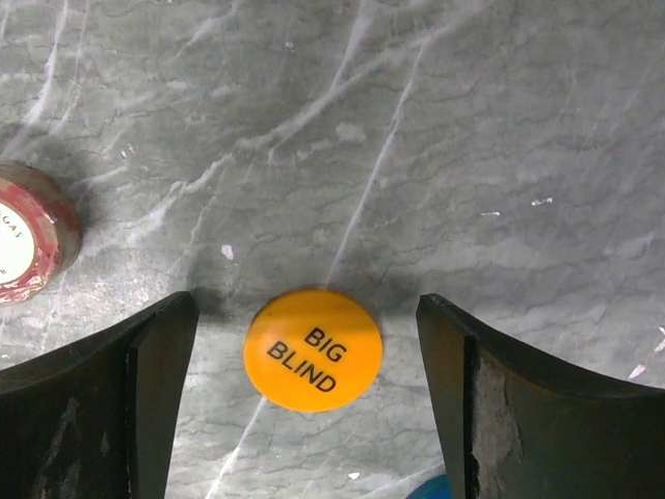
In this image, how far are the gripper's fingertips from the yellow disc? (in cm) Answer: 1.7 centimetres
